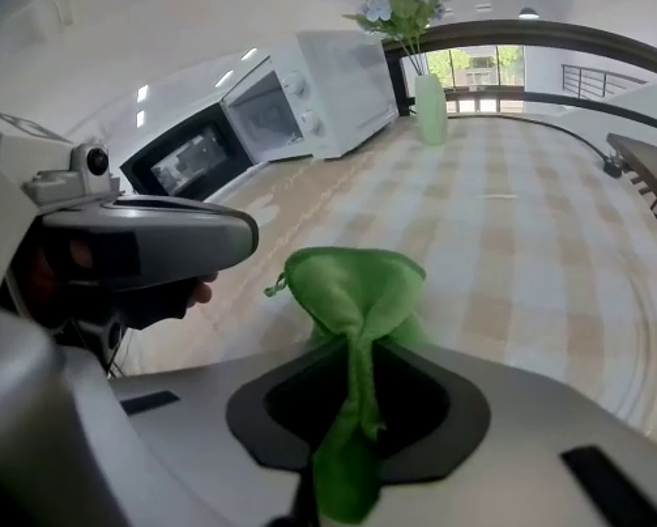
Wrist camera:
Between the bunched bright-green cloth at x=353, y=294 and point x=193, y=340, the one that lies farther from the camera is point x=193, y=340.
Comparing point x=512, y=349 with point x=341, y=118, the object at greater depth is point x=341, y=118.
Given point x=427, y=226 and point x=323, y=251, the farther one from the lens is point x=427, y=226.
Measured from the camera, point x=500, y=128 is 25.6 cm away.
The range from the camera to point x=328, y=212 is 26.3 cm.
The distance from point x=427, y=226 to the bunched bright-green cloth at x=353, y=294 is 11.7 cm.
